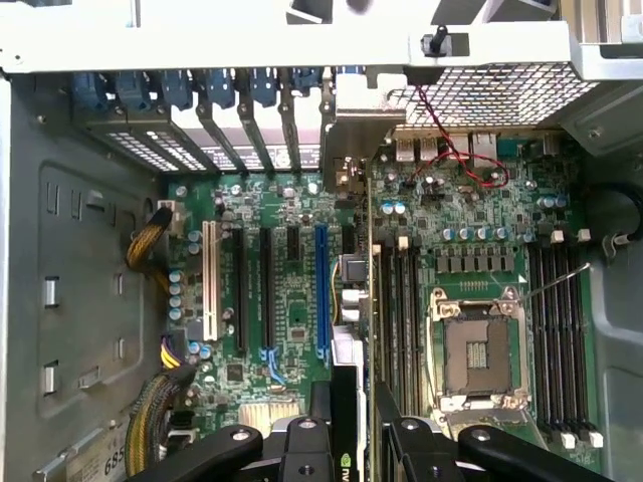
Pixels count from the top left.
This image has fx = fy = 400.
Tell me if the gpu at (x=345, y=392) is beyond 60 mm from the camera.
yes
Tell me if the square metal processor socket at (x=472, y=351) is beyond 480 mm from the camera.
no
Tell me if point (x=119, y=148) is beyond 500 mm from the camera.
no
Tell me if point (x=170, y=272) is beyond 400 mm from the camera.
no
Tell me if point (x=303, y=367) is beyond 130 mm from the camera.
yes
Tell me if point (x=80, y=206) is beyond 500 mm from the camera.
no
